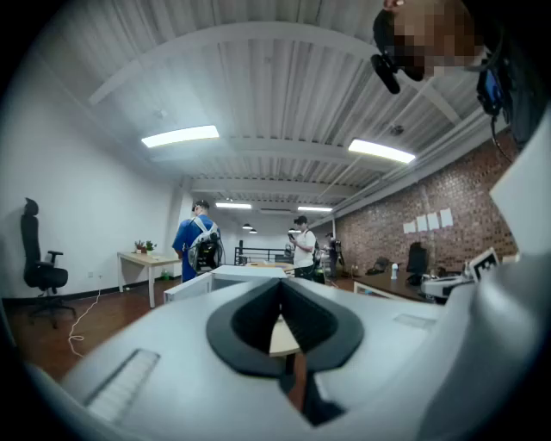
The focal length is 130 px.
For this image, determine the depth of the spot at pixel [359, 176]. Tell me briefly. Maybe 2.96 meters.
What depth would a depth sensor at the camera report for the spot at pixel [310, 135]? Answer in a sentence. The camera is 1.91 meters from the spot at pixel [310, 135].
How far off is the spot at pixel [293, 160] from whoever took this picture? Tell me briefly. Depth: 2.62 meters.
Say the depth of the spot at pixel [175, 136]. Tell me briefly. About 1.18 meters.
